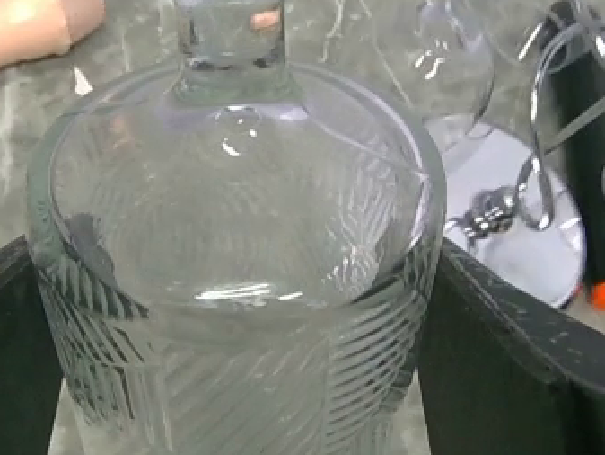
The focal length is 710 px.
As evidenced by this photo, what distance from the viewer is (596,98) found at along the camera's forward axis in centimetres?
49.5

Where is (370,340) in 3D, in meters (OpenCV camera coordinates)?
(0.010, 0.017, 0.111)

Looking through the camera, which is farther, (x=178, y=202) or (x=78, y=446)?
(x=78, y=446)

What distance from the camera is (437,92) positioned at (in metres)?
0.49

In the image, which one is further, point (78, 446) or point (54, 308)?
point (78, 446)

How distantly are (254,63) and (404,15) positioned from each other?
1.456 feet

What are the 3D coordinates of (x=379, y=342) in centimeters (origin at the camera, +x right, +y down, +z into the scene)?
(1.2, 1.8, 11.3)

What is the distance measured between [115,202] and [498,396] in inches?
2.34

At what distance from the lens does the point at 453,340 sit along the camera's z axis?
0.12 m

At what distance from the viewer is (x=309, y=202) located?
0.340 feet

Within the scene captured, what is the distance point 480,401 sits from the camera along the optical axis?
10.2cm

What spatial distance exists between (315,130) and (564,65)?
18.34 inches

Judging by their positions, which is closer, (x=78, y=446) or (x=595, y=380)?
(x=595, y=380)

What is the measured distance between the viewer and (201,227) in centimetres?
10.2

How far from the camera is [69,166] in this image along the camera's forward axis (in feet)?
0.35

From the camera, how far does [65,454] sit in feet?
1.06

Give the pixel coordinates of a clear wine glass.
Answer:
(239, 328)
